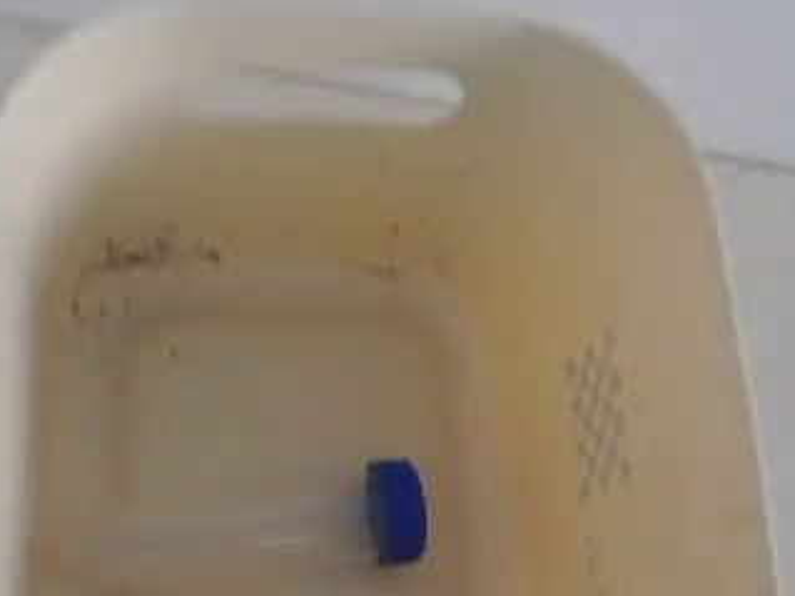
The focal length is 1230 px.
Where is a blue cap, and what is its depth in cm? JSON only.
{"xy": [395, 499], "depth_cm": 39.6}
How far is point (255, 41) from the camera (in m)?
0.313
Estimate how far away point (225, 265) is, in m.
0.418
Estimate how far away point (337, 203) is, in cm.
38.6
